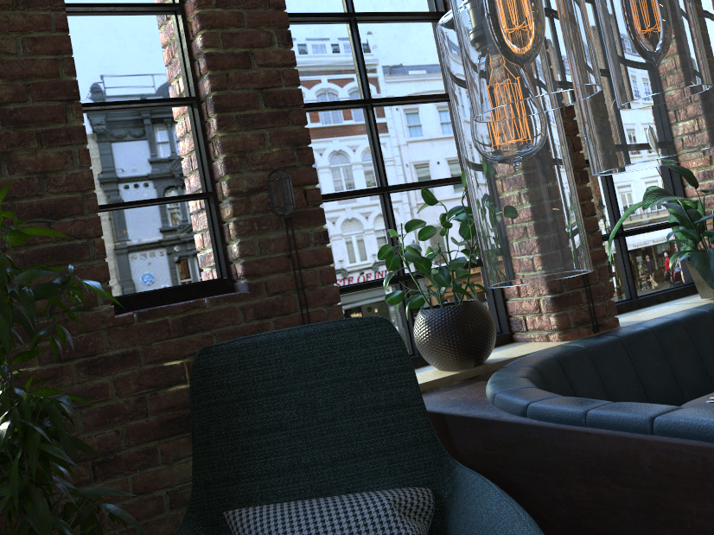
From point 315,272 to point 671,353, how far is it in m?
1.40

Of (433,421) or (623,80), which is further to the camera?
(433,421)

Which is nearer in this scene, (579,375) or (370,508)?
(370,508)

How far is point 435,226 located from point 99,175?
4.50 feet

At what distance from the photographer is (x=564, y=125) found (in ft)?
10.1

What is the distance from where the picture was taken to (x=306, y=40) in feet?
9.24

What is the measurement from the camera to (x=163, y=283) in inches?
90.0

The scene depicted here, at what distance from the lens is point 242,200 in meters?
2.29

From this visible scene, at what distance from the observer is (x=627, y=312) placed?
3.50m

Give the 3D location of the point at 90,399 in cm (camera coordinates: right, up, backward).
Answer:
(-71, -36, -200)

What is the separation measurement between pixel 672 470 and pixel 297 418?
2.86ft

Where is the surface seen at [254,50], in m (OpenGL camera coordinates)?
(-0.32, 0.69, -2.37)

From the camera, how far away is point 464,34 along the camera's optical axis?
1.66ft

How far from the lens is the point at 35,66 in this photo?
1.99 m

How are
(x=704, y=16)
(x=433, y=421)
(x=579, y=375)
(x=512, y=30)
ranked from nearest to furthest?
(x=704, y=16) → (x=512, y=30) → (x=433, y=421) → (x=579, y=375)

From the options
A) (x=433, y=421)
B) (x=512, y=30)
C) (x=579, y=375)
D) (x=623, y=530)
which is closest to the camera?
(x=512, y=30)

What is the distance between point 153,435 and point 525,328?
5.20 feet

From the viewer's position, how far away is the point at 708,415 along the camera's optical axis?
1631 mm

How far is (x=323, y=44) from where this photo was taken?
2855 millimetres

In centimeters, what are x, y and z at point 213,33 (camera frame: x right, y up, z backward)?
(-44, 73, -229)

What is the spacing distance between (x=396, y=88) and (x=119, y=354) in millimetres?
1574

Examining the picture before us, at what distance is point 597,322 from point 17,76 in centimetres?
226

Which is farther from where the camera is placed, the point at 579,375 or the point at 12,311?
the point at 579,375
